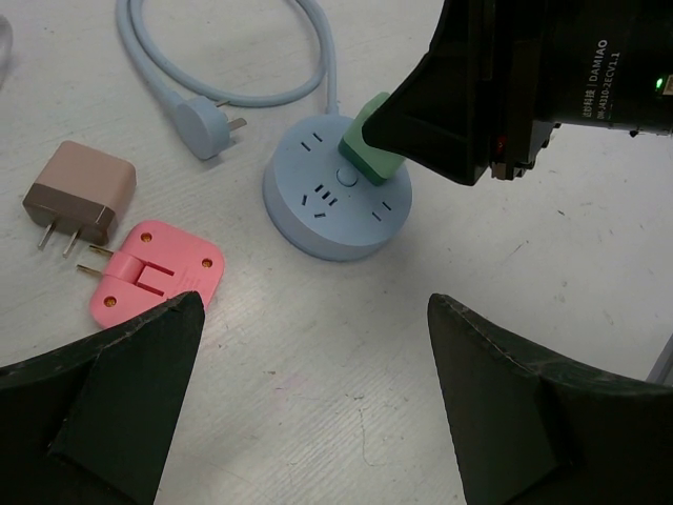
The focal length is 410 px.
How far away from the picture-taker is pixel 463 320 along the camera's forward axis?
0.369ft

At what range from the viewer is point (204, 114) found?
0.810 feet

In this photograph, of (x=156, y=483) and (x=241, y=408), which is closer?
(x=156, y=483)

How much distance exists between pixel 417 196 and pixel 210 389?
0.211 m

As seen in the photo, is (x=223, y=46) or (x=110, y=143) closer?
(x=110, y=143)

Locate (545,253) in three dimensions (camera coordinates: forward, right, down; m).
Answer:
(0.362, 0.191, -0.003)

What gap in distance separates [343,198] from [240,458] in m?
0.165

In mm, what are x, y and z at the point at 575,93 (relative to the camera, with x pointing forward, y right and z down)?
(157, 95, -63)

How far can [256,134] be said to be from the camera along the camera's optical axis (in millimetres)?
298

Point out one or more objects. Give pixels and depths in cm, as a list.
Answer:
- brown plug (82, 189): 21.6 cm
- table (347, 401): 25.4 cm
- pink plug (159, 271): 22.5 cm

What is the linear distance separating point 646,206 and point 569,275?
168mm

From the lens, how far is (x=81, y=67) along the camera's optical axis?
0.878 ft

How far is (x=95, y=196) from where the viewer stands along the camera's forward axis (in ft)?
0.710

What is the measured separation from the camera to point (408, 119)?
0.714ft

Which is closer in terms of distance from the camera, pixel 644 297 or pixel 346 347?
pixel 346 347

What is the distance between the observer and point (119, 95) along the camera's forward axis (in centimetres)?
27.1

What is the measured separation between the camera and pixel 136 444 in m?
0.101

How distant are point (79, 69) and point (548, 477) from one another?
1.060 feet
